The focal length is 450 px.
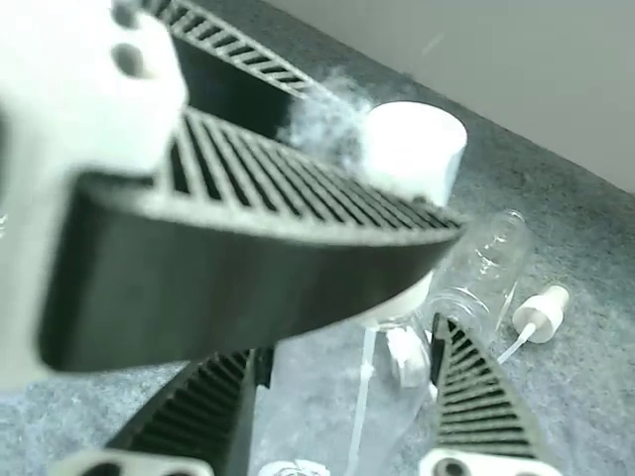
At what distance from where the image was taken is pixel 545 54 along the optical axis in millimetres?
397

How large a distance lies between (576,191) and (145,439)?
40.3cm

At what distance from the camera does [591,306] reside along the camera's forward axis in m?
0.291

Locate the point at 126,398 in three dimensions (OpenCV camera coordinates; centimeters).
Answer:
(-8.5, 6.7, 18.9)

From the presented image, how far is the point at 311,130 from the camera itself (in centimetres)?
8.2

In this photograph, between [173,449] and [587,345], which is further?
[587,345]

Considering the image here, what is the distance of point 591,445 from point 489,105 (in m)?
0.328

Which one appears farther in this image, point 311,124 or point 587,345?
point 587,345

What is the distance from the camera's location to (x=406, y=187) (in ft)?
0.261

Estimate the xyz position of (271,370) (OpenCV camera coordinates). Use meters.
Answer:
(-0.015, 0.034, 0.116)

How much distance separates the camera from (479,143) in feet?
1.359

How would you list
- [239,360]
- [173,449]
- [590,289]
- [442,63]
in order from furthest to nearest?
[442,63] → [590,289] → [239,360] → [173,449]

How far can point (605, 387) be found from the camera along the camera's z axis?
24.9cm

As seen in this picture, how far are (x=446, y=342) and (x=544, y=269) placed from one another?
228mm

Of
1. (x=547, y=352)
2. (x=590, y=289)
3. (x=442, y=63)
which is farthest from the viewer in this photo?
(x=442, y=63)

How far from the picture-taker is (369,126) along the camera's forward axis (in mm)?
81

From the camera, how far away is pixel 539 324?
0.818 ft

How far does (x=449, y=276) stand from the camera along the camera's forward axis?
28.3 cm

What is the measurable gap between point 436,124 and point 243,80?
35 millimetres

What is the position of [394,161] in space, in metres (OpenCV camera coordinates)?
(0.011, -0.014, 0.078)

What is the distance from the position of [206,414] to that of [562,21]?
425 mm

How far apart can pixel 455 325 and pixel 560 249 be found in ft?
0.813

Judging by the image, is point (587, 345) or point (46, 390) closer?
point (46, 390)
